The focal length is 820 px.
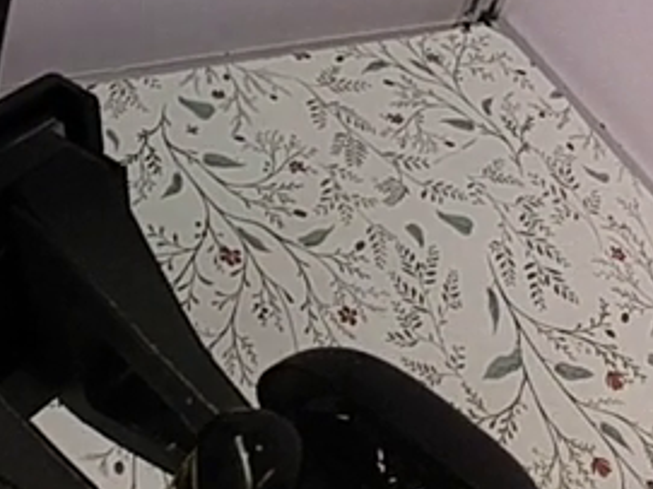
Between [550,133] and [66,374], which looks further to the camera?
[550,133]

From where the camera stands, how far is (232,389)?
0.136 metres

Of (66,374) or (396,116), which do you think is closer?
(66,374)

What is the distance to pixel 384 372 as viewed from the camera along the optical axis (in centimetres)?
12.1

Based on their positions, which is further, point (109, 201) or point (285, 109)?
point (285, 109)

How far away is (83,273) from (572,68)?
74.1 centimetres

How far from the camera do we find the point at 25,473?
0.119 metres

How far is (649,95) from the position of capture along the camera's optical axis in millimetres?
717

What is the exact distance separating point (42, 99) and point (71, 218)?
0.039 metres

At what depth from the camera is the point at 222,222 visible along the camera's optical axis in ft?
1.909

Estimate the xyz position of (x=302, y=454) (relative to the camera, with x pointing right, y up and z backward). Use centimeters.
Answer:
(-0.4, -3.2, -12.4)

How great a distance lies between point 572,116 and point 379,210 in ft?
0.834

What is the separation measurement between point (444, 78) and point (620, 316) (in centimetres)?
28.1

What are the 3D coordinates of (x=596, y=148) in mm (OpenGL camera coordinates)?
(252, 85, -736)

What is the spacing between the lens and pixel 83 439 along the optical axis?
45.5cm

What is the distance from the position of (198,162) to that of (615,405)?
1.162 ft

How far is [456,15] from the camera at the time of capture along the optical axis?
2.887 ft

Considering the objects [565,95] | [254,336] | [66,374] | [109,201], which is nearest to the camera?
[109,201]

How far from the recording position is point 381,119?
693mm

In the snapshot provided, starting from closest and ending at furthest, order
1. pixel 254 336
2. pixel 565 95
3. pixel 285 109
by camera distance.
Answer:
pixel 254 336 → pixel 285 109 → pixel 565 95

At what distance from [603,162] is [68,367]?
647 millimetres

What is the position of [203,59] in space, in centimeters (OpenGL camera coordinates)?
(-11.2, 16.8, -72.7)

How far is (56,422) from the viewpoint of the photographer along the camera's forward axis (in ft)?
1.506
